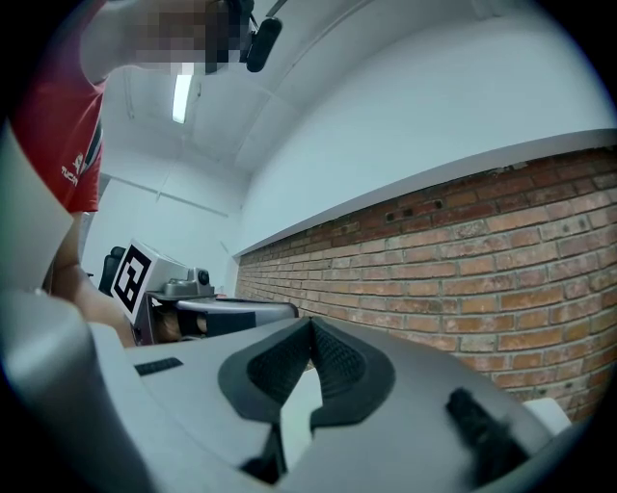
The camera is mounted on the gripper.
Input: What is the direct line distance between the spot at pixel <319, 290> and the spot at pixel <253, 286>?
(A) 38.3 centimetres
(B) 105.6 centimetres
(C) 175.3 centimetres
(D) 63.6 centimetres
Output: (B) 105.6 centimetres
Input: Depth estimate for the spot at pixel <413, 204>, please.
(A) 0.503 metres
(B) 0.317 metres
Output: (A) 0.503 metres
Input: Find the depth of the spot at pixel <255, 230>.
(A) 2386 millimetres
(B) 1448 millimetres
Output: (B) 1448 millimetres
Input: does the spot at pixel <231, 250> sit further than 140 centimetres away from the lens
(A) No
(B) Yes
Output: (B) Yes
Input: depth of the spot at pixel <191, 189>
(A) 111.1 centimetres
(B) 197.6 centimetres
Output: (B) 197.6 centimetres
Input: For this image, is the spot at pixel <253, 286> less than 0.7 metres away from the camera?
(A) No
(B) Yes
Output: (A) No
